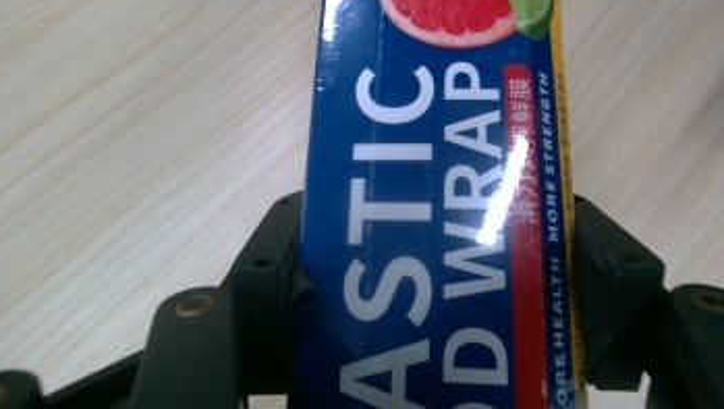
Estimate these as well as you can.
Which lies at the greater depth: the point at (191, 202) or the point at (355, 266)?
The point at (191, 202)
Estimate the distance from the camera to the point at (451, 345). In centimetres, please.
7.0 cm
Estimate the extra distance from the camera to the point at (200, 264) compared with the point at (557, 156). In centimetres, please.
12.4 cm
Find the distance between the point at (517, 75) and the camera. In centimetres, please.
8.1 cm
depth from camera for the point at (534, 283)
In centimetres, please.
7.1 cm
